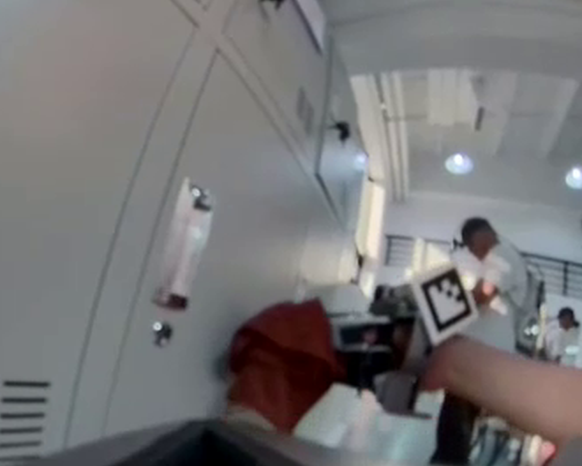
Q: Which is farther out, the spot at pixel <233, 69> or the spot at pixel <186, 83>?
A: The spot at pixel <233, 69>.
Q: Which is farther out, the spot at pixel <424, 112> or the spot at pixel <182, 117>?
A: The spot at pixel <424, 112>.
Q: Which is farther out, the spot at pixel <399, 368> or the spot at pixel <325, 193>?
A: The spot at pixel <325, 193>.
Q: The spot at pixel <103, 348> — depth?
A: 13.8cm.
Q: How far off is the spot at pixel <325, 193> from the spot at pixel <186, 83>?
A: 39.4cm.
